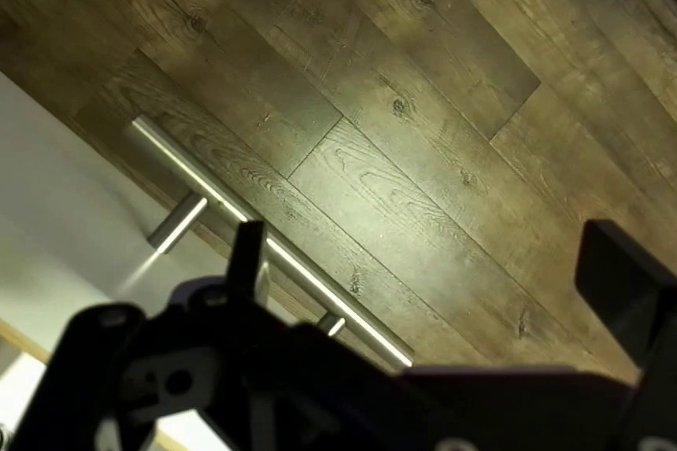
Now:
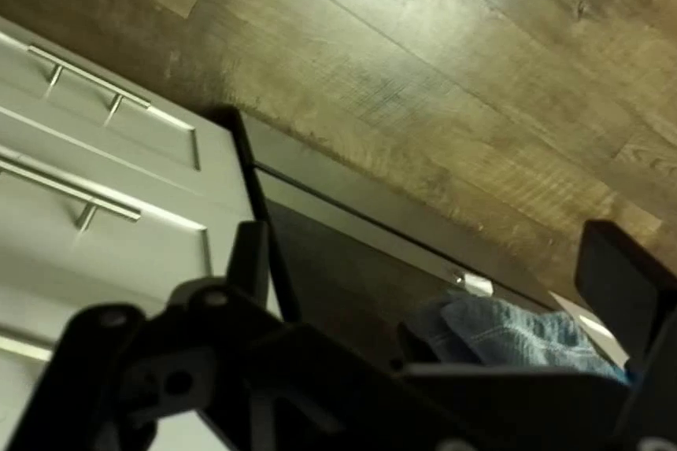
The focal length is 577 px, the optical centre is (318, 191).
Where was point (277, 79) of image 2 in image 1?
hidden
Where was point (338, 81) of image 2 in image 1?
hidden
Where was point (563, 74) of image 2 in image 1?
hidden
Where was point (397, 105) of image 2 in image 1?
hidden
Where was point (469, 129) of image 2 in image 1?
hidden
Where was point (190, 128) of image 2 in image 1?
hidden
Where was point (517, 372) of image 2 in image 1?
on the gripper
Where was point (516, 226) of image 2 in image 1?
out of view
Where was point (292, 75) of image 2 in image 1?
hidden
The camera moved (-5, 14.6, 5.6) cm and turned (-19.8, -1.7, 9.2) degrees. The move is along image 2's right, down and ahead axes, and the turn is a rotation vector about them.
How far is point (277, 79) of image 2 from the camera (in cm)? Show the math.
Match in image 1: hidden, so can't triangulate
Depth ≈ 102.2 cm
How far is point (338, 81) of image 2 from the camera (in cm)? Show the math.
Match in image 1: hidden, so can't triangulate
Depth ≈ 105.1 cm
